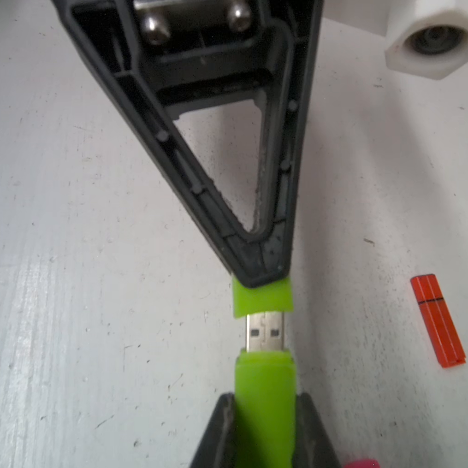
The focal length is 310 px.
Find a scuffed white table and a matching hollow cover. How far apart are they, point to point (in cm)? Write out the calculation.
Scuffed white table: pixel (15, 247), depth ≈ 16.6 cm
Matching hollow cover: pixel (261, 300), depth ≈ 9.4 cm
Difference across the image ≈ 13.3 cm
Depth difference = 16.6 - 9.4 = 7.2 cm
Distance = √(difference across the image² + depth difference²) = √(13.3² + 7.2²) = 15.1 cm
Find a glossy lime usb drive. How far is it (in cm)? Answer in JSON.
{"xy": [264, 389], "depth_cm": 8.9}
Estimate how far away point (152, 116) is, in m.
0.079
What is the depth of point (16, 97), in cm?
20.1
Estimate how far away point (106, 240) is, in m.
0.179
